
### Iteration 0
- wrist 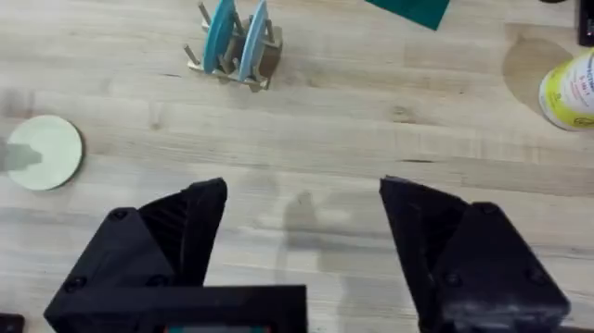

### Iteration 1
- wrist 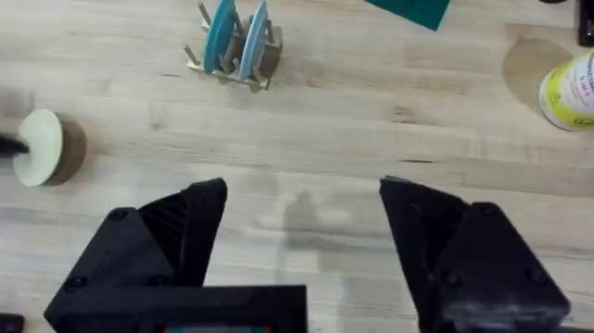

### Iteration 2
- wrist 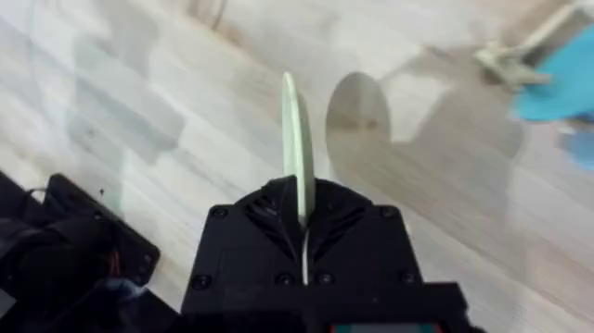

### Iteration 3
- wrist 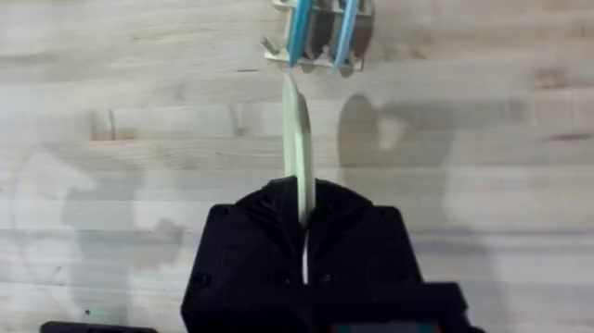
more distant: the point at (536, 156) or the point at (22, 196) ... The point at (22, 196).
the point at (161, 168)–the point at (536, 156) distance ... 492 millimeters.
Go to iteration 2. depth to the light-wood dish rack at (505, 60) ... 273 millimeters.
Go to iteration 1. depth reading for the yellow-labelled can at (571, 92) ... 458 millimeters.
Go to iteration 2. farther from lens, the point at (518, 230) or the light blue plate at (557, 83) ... The point at (518, 230).
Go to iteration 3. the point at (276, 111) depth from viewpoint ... 457 millimeters.
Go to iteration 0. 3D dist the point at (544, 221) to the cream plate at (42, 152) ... 762 millimeters.
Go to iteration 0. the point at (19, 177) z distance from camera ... 515 millimeters.
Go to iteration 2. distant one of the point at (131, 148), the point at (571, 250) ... The point at (131, 148).
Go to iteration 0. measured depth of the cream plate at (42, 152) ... 520 millimeters.
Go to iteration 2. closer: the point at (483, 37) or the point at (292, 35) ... The point at (483, 37).
